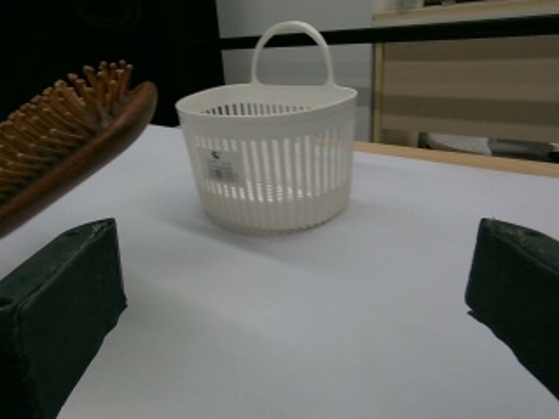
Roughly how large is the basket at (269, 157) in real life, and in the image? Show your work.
Actual span ≈ 14.1 cm
Opposite edges: (189, 152), (355, 110)
Apparent span = √((355 − 189)² + (152 − 110)²) = 171 px
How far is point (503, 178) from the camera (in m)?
0.364
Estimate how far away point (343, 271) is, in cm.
26.4
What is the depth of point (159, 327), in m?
0.234
